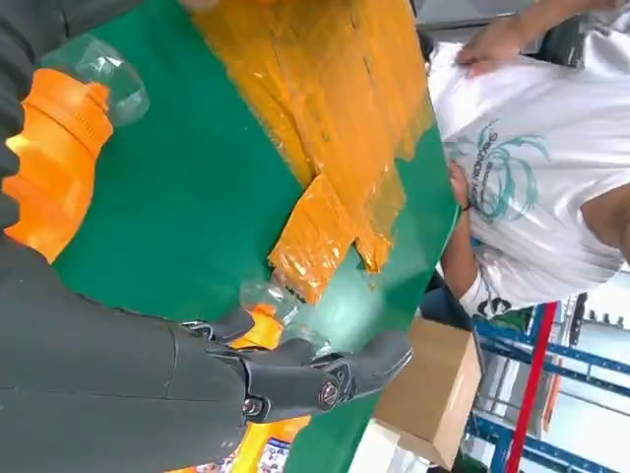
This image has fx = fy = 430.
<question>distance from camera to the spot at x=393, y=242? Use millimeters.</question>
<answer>It's 681 millimeters away.</answer>
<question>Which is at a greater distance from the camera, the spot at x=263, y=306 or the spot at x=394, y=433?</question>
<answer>The spot at x=394, y=433.</answer>
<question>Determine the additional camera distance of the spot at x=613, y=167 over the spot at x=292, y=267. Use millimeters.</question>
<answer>Close to 242 millimeters.</answer>
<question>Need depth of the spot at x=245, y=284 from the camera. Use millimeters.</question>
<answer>I'd estimate 428 millimeters.</answer>
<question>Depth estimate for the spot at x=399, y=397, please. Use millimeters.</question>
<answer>Around 744 millimeters.</answer>
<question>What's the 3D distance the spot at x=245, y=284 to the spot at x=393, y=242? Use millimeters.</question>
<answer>Somewhere around 321 millimeters.</answer>
